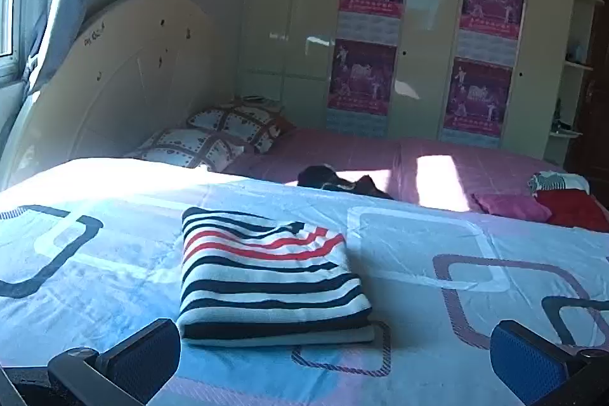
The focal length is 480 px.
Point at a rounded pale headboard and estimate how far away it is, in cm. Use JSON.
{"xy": [148, 61], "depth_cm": 169.0}
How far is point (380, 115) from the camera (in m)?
3.063
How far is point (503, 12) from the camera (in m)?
2.714
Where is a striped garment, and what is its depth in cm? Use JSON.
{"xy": [257, 281], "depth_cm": 61.7}
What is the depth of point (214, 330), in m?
0.552
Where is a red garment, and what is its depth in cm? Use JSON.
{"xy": [575, 207], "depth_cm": 175.3}
